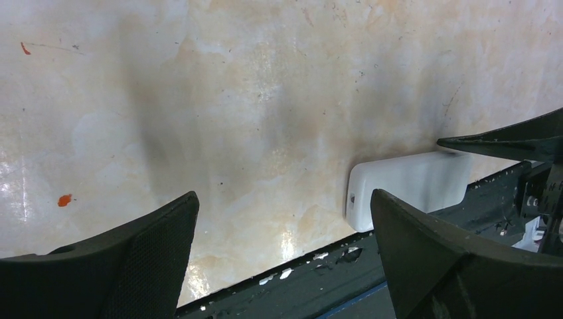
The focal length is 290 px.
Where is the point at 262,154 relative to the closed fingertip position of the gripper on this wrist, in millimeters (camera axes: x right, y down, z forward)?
(-15, -23, 36)

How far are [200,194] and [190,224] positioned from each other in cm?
4.1

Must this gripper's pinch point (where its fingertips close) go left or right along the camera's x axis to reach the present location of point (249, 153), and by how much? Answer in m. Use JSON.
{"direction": "left", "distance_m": 0.023}

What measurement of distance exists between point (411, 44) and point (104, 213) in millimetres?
233

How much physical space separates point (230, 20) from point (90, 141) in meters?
0.095

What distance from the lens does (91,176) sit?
145 mm

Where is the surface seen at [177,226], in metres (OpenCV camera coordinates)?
(-0.044, 0.027, 0.117)

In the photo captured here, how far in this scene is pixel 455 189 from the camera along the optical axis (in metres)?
0.262

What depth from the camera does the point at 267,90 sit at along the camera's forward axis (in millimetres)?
174

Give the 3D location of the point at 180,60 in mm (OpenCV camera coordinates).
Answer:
(-55, -52, 149)

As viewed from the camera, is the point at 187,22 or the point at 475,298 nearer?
the point at 475,298

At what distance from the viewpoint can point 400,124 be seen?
23.2 cm

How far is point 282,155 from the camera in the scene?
19.1cm

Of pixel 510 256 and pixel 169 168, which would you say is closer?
pixel 510 256

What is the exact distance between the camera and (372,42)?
7.81 inches

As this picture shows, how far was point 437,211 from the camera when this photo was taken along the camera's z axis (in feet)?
0.928

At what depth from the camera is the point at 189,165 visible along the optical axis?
0.166 meters

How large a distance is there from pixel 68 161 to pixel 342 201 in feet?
0.584

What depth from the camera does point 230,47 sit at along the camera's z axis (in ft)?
0.518

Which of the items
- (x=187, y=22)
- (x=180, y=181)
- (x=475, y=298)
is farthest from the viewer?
(x=180, y=181)

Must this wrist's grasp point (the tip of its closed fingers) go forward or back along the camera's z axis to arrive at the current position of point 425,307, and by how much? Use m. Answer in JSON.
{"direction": "back", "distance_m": 0.057}

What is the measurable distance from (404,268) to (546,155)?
15.8 centimetres

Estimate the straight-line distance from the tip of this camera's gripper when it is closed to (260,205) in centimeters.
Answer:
5.0

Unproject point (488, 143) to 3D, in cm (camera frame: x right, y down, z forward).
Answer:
(14.8, -1.2, 20.7)

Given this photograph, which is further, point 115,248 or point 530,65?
point 530,65

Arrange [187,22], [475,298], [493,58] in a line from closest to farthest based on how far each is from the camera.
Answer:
1. [475,298]
2. [187,22]
3. [493,58]

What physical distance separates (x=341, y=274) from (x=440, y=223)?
16.6 centimetres
